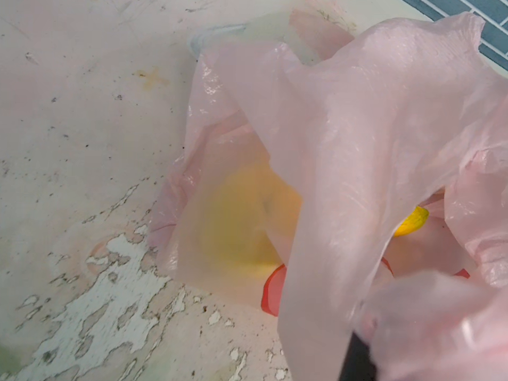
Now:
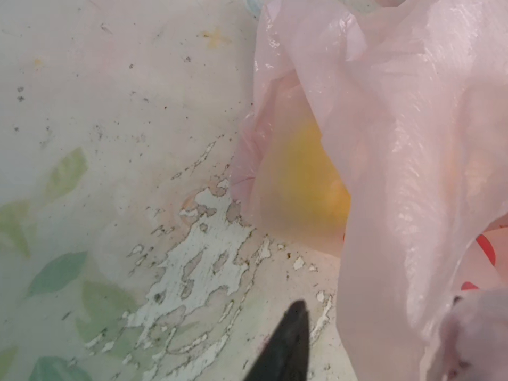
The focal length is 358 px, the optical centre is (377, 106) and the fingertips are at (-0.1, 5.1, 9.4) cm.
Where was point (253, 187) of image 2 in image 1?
[173, 234]
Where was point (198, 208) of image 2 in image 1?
[110, 256]
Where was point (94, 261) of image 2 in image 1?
out of view
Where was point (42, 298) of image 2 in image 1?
out of view
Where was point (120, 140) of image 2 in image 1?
[29, 178]
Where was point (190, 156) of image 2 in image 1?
[108, 199]
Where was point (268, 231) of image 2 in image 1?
[185, 282]
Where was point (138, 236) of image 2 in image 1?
[33, 285]
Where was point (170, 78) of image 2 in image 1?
[97, 115]
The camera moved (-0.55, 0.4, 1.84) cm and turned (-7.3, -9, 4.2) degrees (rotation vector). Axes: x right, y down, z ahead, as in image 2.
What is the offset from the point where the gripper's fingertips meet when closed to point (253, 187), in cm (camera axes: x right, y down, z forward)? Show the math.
Same point in image 1: (173, 234)
Lens distortion: small
With the camera's turn undone = (173, 234) rotated by (7.3, 9, -4.2) degrees = (255, 189)
Parallax in x = 255 - 253 = 2 px, too small to triangulate
Depth ≈ 25.1 cm
Right of the camera ≈ -8.6 cm
Down from the camera ≈ 5.2 cm
From the fingertips = (right, down, depth) - fingertips = (-8.6, 5.2, 25.1) - (-0.1, 5.1, 9.4) = (-8.5, 0.1, 15.7) cm
Would the fingertips close on that exact spot? no
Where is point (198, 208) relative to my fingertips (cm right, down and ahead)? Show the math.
Same point in image 1: (110, 256)
Lens distortion: small
With the camera's turn undone = (110, 256) rotated by (7.3, 9, -4.2) degrees = (206, 208)
Parallax in x = 206 - 198 = 8 px, too small to triangulate
Depth ≈ 24.3 cm
Right of the camera ≈ -12.0 cm
Down from the camera ≈ 6.4 cm
From the fingertips = (right, down, depth) - fingertips = (-12.0, 6.4, 24.3) - (-0.1, 5.1, 9.4) = (-11.9, 1.3, 14.9) cm
Would the fingertips close on that exact spot? no
